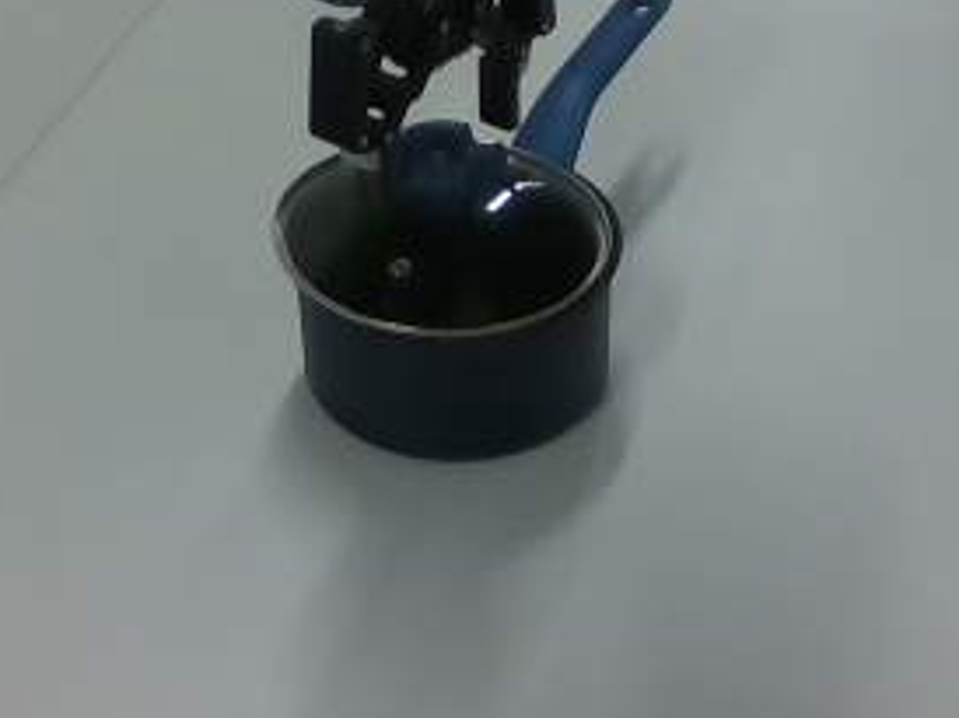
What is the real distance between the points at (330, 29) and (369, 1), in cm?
2.7
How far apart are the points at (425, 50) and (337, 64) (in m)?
0.046
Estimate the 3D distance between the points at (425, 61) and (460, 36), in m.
0.032
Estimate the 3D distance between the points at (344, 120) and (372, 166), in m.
0.040
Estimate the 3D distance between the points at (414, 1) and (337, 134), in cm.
6.9
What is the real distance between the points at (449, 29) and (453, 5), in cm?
1.5
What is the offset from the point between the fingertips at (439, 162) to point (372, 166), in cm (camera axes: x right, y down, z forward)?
-3.4, 0.3, -5.0
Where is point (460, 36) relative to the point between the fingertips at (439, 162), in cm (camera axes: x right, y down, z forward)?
0.7, -5.7, -4.3
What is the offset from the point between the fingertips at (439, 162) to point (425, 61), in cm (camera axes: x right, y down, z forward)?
-1.0, -4.4, -6.7
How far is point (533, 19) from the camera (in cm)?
103.3
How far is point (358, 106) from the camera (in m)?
0.952
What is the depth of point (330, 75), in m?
0.953
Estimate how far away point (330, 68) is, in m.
0.950
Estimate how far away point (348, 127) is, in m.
0.952
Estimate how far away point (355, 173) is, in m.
0.991
